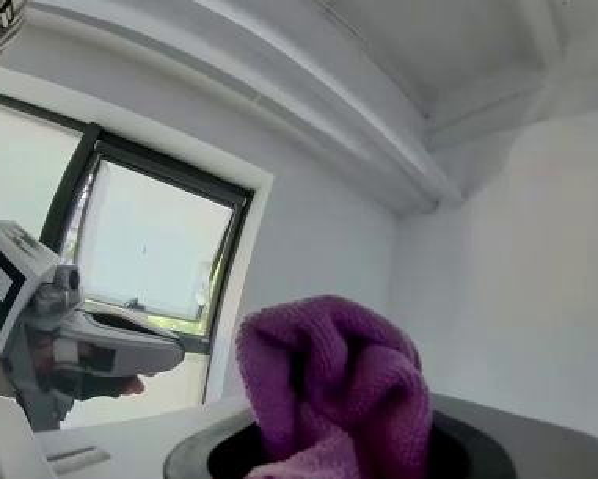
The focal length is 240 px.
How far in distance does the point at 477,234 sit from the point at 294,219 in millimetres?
1073

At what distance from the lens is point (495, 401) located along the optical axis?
2.397 feet

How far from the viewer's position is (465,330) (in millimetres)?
1024

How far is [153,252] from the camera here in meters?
1.259

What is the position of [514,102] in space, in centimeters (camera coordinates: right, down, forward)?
(154.2, -110.3, 123.9)

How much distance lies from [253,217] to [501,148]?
5.295 ft

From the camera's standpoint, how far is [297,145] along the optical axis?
1.277m

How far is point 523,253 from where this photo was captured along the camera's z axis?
0.893m

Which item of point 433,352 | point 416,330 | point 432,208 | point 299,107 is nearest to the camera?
point 299,107

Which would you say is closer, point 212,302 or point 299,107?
point 299,107

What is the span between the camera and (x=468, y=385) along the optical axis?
880mm

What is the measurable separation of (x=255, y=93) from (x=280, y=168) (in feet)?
1.244

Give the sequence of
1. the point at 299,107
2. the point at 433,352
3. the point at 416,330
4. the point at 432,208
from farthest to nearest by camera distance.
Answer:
1. the point at 432,208
2. the point at 416,330
3. the point at 433,352
4. the point at 299,107

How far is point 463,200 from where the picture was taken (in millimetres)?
1324

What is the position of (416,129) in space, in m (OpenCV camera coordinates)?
(1.034, -1.036, 1.927)

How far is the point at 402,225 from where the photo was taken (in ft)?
5.608

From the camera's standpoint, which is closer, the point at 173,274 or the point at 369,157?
the point at 369,157

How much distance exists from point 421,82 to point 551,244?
1.908 metres

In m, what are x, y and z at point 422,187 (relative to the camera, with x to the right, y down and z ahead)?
(0.768, -0.345, 1.361)

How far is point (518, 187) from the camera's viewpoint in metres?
1.014

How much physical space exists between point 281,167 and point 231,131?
301 mm

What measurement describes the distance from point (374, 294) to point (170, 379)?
1.346 meters

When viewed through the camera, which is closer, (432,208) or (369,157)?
(369,157)
